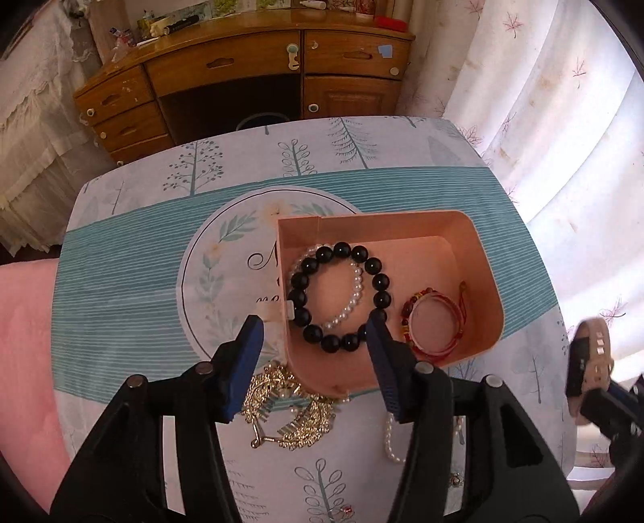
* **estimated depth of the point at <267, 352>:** 0.187m
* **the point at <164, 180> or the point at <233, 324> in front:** the point at <233, 324>
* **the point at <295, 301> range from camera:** 0.186m
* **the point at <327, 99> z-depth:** 0.717m
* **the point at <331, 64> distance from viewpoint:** 0.596m
